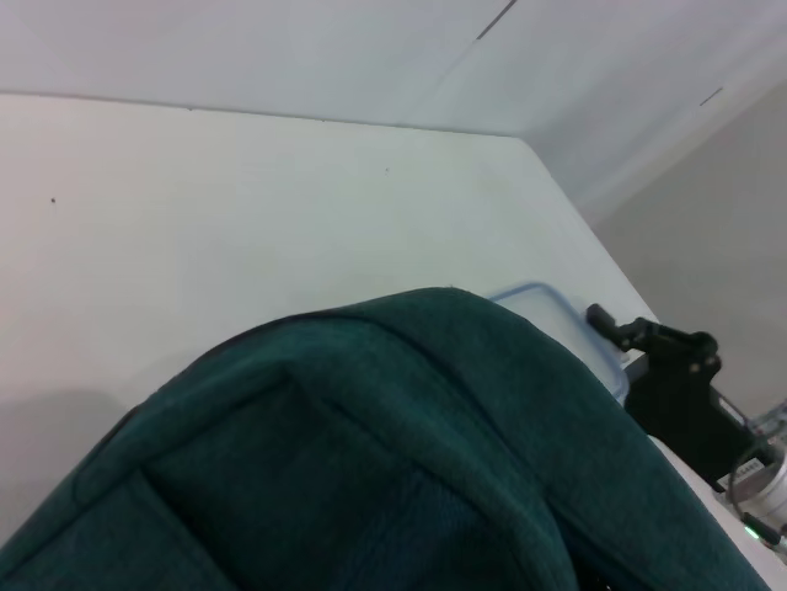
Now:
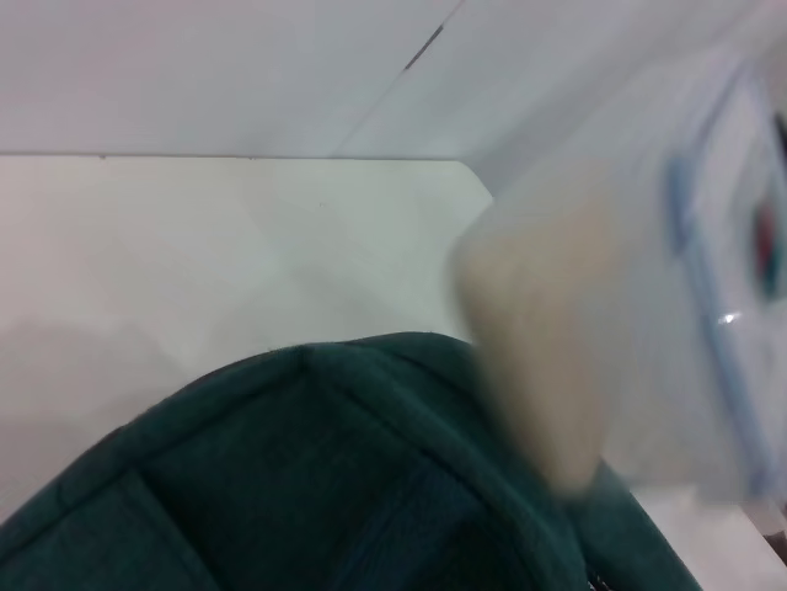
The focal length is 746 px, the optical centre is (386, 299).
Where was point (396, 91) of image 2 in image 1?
[465, 61]
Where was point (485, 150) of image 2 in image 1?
[543, 129]
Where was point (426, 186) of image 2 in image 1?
[485, 160]
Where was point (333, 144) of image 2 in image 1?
[400, 112]
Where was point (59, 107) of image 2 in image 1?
[157, 58]
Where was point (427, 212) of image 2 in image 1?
[486, 185]
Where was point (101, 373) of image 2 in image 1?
[190, 308]
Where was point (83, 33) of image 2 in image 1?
out of view
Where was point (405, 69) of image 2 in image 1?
[476, 39]
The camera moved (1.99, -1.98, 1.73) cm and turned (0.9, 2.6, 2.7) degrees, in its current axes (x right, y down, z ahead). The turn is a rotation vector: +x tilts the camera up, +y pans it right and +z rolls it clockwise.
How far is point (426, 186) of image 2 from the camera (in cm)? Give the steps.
In image 1: (485, 160)
Lens distortion: small
Corrected for the turn = (485, 160) rotated by (-0.9, -2.6, -2.7) degrees = (444, 169)
Shift in x = 444 - 426 = 18 px
Pixels from centre = 444 - 386 = 58 px
Depth = (focal length * move right - pixels from centre * move ahead) / shift = (746 * 1.99 - 58 * 1.73) / 18 = (1484.54 - 100.34) / 18 = 1384.2 / 18 = 76.9 cm
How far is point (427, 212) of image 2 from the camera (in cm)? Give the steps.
In image 1: (486, 185)
Lens distortion: small
Corrected for the turn = (486, 185) rotated by (-0.9, -2.6, -2.7) degrees = (446, 194)
Shift in x = 446 - 427 = 19 px
Pixels from centre = 446 - 386 = 60 px
Depth = (focal length * move right - pixels from centre * move ahead) / shift = (746 * 1.99 - 60 * 1.73) / 19 = (1484.54 - 103.8) / 19 = 1380.74 / 19 = 72.7 cm
